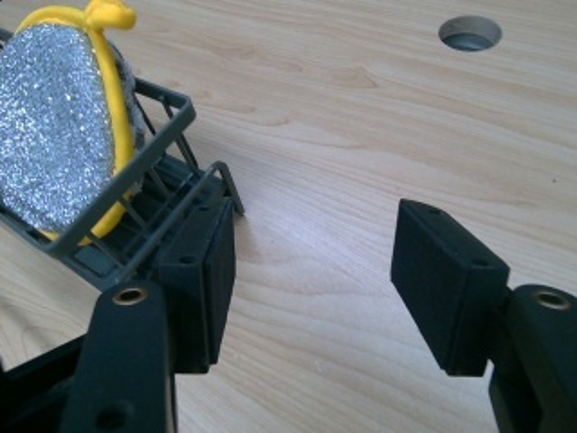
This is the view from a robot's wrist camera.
[request] Need to know the nearer one: the surface at <188, 325> or the scrubber @ <54, 136>.
[reply] the surface at <188, 325>
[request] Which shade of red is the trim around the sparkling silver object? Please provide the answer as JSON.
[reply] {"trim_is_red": false, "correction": "The trim is yellow."}
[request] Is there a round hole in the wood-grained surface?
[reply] Yes, there is.
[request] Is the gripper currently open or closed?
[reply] The gripper is open.
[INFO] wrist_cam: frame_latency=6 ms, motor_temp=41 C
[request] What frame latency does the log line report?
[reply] 6 ms
